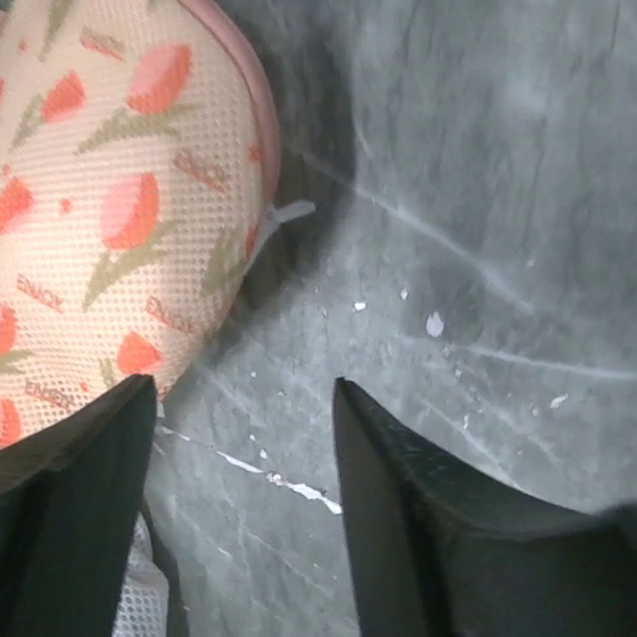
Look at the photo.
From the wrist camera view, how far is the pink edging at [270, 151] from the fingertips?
~3.5 in

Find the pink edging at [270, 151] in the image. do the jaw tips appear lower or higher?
lower

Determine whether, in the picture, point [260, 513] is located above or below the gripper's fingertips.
below

